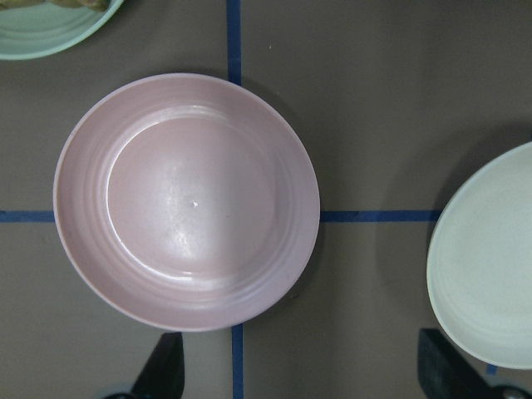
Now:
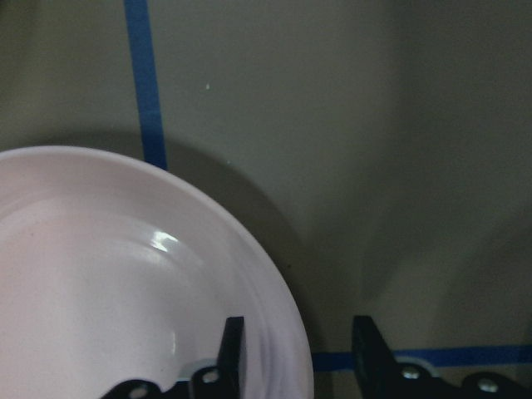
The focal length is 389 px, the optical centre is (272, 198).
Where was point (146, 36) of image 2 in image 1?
[237, 14]
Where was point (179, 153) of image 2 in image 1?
[248, 85]
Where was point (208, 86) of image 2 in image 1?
[270, 47]
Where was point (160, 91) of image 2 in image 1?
[242, 47]
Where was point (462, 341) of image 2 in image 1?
[400, 206]
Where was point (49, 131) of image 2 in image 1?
[172, 66]
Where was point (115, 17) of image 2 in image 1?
out of view
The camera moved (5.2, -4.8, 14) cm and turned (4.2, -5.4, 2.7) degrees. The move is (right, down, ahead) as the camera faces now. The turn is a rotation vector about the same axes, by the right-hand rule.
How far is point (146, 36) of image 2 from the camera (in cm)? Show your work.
Match in image 1: (237, 14)
Lens distortion: small
Corrected for the turn = (237, 14) rotated by (-4.2, 5.4, -2.7) degrees = (267, 50)
Shift in x = 267 − 146 = 121 px
Pixels from centre = 267 − 272 = -5 px
Depth = (focal length × move right − pixels from centre × move ahead) / shift = (389 × 5.2 − (-5) × 14) / 121 = (2022.8 − (-70)) / 121 = 2092.8 / 121 = 17.3 cm
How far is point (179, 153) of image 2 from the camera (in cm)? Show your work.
Match in image 1: (248, 85)
Lens distortion: small
Corrected for the turn = (248, 85) rotated by (-4.2, 5.4, -2.7) degrees = (280, 116)
Shift in x = 280 − 179 = 101 px
Pixels from centre = 280 − 272 = 8 px
Depth = (focal length × move right − pixels from centre × move ahead) / shift = (389 × 5.2 − 8 × 14) / 101 = (2022.8 − 112) / 101 = 1910.8 / 101 = 18.9 cm
